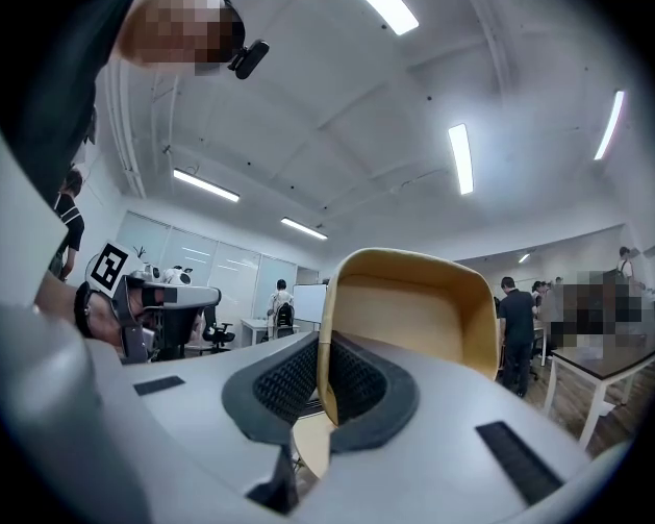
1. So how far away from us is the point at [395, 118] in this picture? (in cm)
174.7
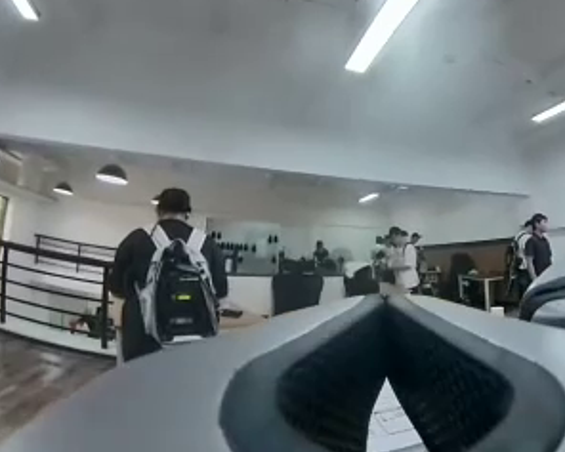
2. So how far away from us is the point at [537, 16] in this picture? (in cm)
165.5
